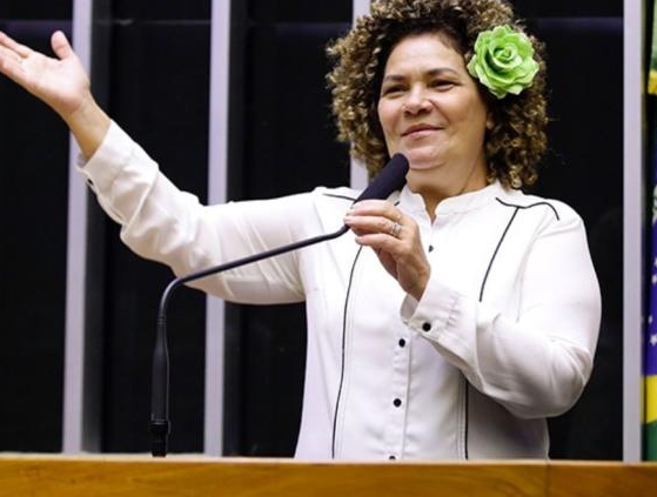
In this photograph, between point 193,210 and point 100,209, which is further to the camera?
point 100,209

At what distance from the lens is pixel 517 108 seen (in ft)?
17.7

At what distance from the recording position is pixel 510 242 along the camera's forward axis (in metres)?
5.00

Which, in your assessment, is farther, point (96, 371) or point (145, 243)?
point (96, 371)

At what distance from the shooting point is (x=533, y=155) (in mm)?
5494

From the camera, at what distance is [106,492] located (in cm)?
323

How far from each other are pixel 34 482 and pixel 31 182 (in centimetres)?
628

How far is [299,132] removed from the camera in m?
9.30

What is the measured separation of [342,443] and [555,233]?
54 cm

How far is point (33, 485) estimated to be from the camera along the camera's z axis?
3240 millimetres

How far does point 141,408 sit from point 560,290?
15.4ft

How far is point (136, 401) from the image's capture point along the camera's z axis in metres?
9.42

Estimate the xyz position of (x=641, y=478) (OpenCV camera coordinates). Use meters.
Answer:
(0.34, 0.25, 3.20)

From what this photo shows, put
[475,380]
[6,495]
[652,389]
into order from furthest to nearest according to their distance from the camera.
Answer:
[652,389]
[475,380]
[6,495]

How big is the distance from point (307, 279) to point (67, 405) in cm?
411

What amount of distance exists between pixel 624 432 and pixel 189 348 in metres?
1.56

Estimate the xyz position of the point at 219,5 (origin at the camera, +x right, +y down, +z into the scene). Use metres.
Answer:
(-0.35, -0.77, 9.22)

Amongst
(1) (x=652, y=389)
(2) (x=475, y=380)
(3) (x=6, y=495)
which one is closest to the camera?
(3) (x=6, y=495)

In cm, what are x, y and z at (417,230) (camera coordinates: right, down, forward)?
(14, -3, 454)

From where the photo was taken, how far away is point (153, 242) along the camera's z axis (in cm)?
518

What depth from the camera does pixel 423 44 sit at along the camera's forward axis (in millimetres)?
5338

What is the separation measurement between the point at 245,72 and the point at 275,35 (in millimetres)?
155

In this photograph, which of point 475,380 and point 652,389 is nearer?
point 475,380
